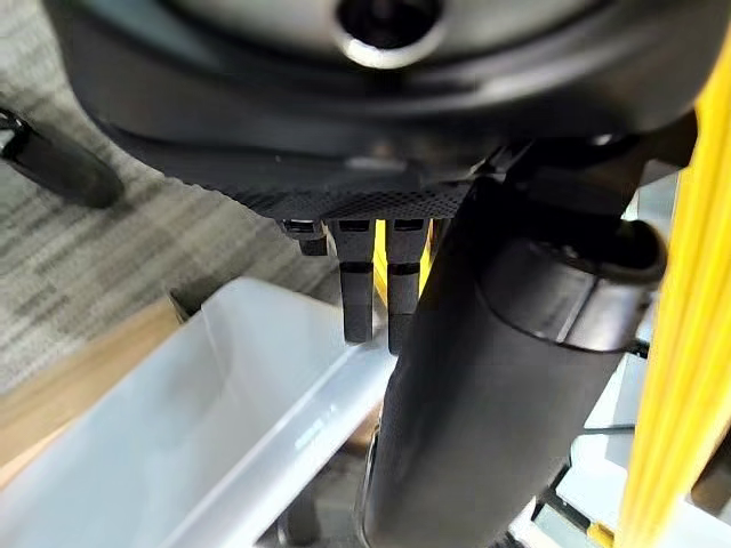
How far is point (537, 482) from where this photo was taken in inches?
2.36

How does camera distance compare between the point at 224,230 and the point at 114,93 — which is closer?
the point at 114,93

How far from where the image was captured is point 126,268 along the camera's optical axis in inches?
21.07

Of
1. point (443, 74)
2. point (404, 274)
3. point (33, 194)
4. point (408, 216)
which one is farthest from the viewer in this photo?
point (33, 194)

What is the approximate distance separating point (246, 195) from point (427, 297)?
5.1 centimetres

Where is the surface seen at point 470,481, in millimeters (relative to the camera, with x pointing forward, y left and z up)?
(61, -15, -34)

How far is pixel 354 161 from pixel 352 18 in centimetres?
1.8

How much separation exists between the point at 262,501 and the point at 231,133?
0.159 metres

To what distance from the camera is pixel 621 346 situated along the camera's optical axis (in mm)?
48

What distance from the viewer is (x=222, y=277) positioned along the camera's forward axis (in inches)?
23.41

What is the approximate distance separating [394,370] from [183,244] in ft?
1.941

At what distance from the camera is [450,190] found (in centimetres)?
7.7

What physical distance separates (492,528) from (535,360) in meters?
0.040

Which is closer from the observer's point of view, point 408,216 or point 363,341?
point 408,216

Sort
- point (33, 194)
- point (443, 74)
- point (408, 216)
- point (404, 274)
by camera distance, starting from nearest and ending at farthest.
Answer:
point (443, 74), point (408, 216), point (404, 274), point (33, 194)

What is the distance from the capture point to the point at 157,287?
556mm

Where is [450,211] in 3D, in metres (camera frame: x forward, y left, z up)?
(0.086, -0.017, 0.019)

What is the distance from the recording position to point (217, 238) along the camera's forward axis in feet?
1.886

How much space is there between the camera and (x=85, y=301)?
0.525 metres

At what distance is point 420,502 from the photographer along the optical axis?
66 mm

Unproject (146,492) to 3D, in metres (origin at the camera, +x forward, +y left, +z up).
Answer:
(0.198, 0.136, -0.118)

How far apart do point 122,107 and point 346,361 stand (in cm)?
15.6

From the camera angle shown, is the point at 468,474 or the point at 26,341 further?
the point at 26,341
